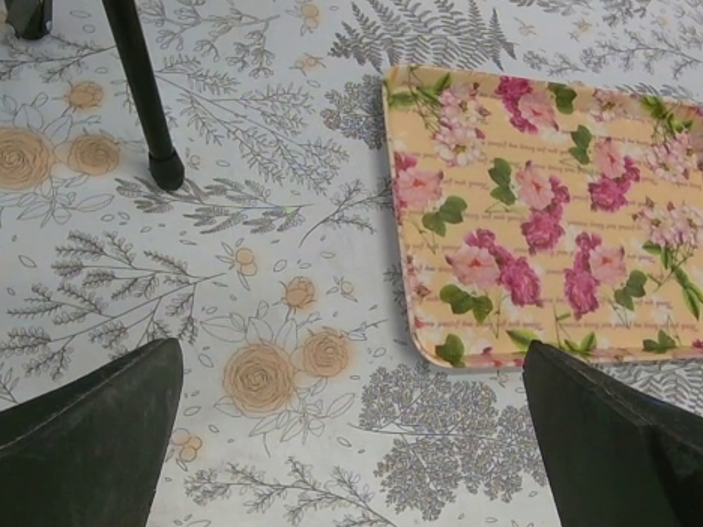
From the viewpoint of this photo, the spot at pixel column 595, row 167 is 45.0 centimeters away.
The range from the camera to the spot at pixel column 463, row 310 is 37.6 centimeters.
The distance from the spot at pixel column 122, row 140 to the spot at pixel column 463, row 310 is 23.2 centimeters.
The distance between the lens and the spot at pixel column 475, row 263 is 38.9 centimeters.
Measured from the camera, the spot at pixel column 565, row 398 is 12.0 centimeters away.
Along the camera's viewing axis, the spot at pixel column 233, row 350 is 32.8 centimeters out.
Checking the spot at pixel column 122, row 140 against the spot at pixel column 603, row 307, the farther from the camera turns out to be the spot at pixel column 603, row 307.
